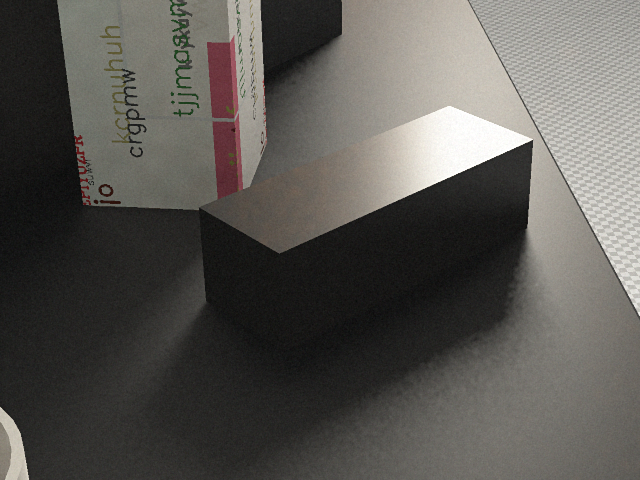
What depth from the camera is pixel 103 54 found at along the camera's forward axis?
1.835ft

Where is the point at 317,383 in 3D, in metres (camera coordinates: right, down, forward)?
(-0.001, 0.053, 0.474)

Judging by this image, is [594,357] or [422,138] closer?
[594,357]

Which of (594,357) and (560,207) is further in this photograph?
(560,207)

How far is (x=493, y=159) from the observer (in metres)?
0.54

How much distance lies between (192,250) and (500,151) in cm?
13.9

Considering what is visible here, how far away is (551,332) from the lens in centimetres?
50.0

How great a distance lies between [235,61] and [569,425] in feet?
0.72

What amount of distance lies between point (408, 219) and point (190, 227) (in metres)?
0.11

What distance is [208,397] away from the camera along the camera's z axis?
46.8cm

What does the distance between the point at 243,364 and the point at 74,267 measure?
0.347 ft

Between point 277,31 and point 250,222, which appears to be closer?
point 250,222

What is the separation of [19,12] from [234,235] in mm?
172

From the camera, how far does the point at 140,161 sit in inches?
22.96

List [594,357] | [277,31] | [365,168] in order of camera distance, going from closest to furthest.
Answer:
[594,357] → [365,168] → [277,31]

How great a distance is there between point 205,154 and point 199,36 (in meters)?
0.06

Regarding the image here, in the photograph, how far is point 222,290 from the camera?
51.2cm

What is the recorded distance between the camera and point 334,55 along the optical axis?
0.76 m

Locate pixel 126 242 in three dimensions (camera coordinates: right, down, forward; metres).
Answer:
(-0.085, 0.001, 0.569)

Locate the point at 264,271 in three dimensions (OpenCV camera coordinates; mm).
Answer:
(-21, 12, 483)

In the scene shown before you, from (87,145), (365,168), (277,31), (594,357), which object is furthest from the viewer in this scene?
(277,31)

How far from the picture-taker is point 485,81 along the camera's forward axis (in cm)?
71.7

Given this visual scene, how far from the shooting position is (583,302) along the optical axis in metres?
0.52
